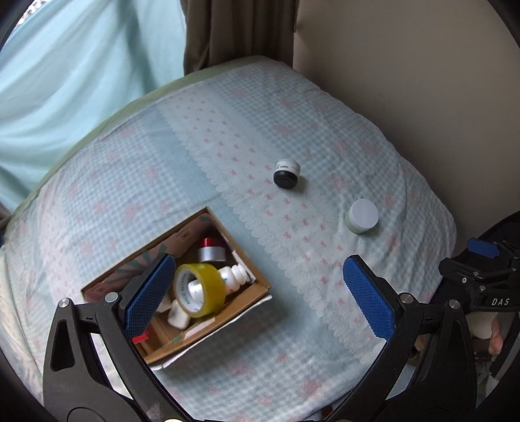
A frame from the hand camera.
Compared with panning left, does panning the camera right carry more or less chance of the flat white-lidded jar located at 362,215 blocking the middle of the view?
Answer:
More.
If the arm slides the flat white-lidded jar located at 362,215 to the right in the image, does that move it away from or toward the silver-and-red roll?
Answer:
Away from.
